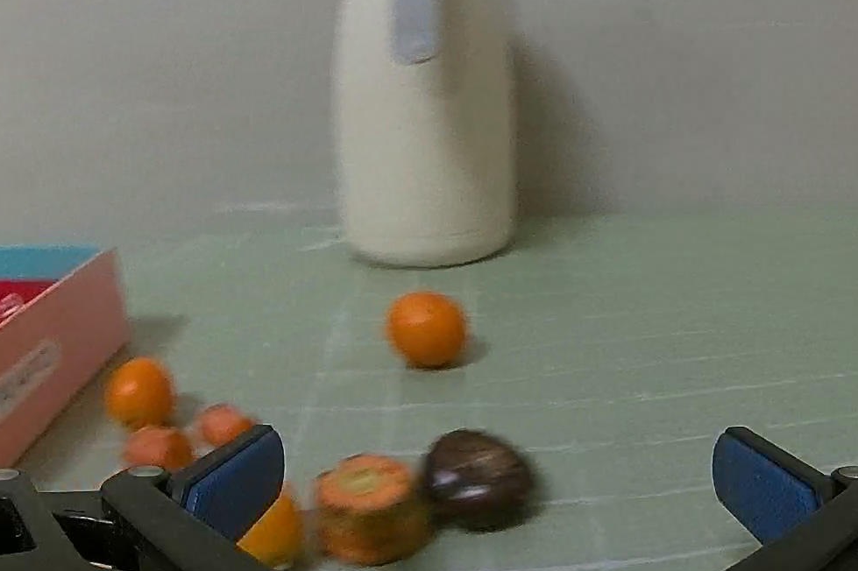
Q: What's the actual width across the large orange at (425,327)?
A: 4 centimetres
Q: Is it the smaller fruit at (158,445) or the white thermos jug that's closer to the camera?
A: The smaller fruit
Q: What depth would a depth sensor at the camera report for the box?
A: 23 centimetres
